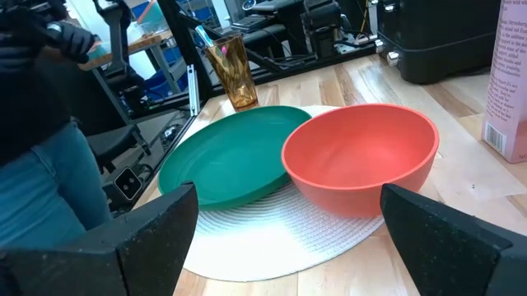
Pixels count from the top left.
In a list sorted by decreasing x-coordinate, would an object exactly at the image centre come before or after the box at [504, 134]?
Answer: after
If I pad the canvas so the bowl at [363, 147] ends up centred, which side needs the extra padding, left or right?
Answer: right
